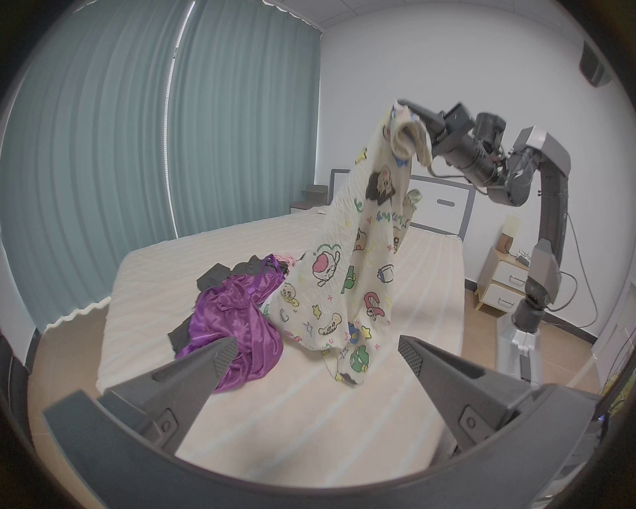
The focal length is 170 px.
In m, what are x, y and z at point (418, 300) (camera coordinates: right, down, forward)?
(0.341, 0.153, 0.511)

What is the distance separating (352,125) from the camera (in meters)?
1.542

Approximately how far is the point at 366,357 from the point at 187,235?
5.099 feet

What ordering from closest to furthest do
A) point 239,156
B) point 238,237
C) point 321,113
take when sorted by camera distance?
point 238,237 → point 239,156 → point 321,113

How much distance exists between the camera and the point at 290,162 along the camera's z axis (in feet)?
5.899

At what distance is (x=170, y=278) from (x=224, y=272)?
0.312 m

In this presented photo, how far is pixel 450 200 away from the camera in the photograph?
116.2 centimetres

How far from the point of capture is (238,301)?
14.19 inches

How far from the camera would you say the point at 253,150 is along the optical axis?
141.7cm

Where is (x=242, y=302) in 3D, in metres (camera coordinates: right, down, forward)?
(-0.167, 0.107, 0.362)

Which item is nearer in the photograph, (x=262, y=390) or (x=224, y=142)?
(x=262, y=390)

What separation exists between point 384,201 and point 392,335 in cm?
34.2

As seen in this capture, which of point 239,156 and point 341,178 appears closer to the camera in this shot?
point 239,156

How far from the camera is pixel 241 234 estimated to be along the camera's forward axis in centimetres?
103.7

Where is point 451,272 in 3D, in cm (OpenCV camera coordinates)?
(64.9, 8.5, 69.2)

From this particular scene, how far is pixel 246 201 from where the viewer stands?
1.552 metres

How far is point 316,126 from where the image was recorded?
5.953ft

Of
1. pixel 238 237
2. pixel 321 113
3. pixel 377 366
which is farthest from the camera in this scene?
pixel 321 113

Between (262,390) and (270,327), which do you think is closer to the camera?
(262,390)

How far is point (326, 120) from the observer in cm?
171.8

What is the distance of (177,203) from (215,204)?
1.069 ft

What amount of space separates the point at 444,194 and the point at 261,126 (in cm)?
176.1

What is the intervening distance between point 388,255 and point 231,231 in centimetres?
111.8
